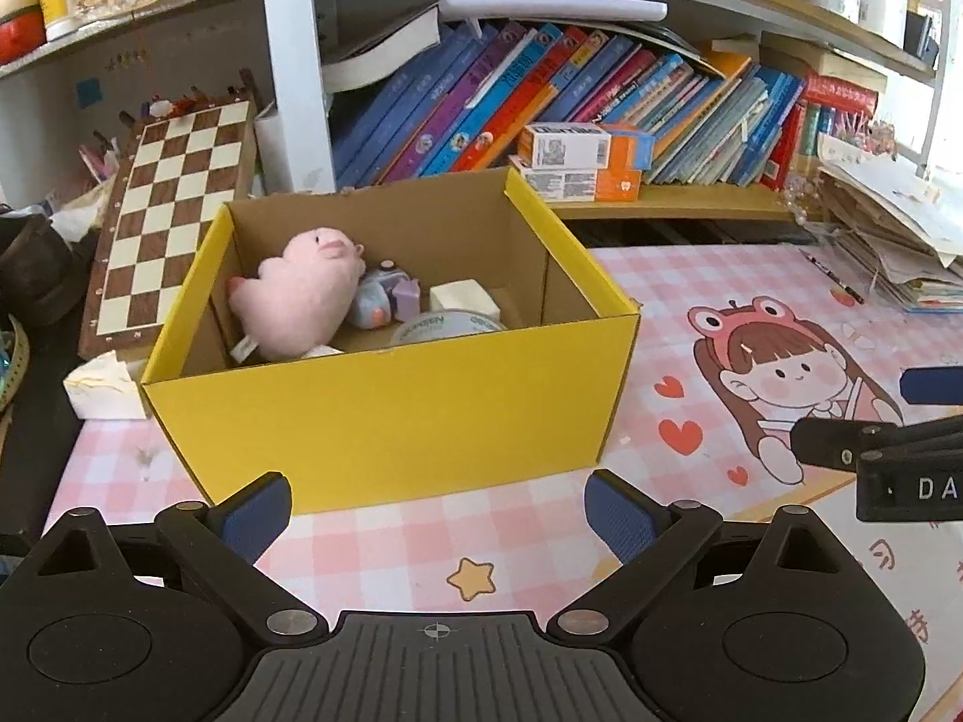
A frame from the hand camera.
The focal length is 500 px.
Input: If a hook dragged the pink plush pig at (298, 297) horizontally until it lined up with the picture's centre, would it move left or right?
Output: Right.
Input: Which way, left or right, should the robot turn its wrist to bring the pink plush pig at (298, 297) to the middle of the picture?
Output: Left.
